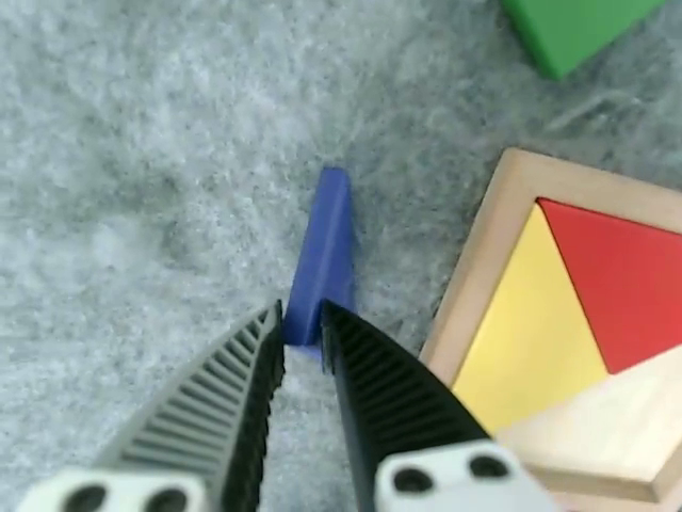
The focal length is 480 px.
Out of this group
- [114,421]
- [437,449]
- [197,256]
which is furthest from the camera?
[114,421]

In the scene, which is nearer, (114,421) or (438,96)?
(438,96)

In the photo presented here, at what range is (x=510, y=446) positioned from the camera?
167mm

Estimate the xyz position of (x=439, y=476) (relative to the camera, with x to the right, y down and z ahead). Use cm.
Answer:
(1.5, 3.3, 7.3)

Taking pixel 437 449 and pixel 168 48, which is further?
pixel 168 48

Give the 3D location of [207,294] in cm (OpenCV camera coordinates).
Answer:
(-3.9, 1.1, 14.3)

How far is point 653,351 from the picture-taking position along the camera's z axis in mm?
147

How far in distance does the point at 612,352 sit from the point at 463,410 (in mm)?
82

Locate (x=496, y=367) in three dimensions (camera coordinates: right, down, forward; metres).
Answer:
(0.048, 0.033, 0.147)

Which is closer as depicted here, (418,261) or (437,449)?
(437,449)

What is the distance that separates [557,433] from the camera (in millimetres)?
167

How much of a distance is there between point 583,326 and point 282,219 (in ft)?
0.306

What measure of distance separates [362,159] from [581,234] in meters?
0.062

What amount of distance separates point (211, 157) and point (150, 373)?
7.3cm

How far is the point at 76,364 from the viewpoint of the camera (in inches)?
5.93

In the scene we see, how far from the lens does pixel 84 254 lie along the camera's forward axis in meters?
0.137

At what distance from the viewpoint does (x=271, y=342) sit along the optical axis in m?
0.111

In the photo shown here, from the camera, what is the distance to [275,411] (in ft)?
0.524

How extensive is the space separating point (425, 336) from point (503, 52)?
3.26 inches

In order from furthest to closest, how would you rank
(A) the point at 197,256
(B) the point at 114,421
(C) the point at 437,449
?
(B) the point at 114,421 → (A) the point at 197,256 → (C) the point at 437,449

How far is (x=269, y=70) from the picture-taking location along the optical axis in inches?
4.72

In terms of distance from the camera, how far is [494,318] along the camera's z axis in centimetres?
14.1

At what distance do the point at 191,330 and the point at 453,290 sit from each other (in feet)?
0.263
